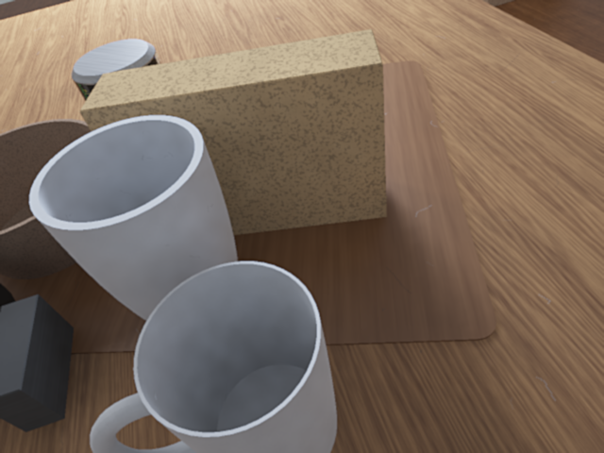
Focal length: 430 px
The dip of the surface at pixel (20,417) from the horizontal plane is 90°.
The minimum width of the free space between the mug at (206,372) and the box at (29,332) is 75 millimeters.
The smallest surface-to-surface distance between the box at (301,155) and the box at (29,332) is 88 millimeters.
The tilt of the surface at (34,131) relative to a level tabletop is 76°.
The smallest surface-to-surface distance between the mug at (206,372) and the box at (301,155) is 110 millimeters.
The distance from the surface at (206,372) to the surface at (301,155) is 149 millimeters.
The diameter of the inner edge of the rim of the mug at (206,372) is 74 millimeters.
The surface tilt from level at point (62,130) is 75°.
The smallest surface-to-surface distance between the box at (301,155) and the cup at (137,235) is 16 millimeters.
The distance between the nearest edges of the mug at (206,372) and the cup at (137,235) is 23 millimeters.
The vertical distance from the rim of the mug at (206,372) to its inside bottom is 97 millimeters.
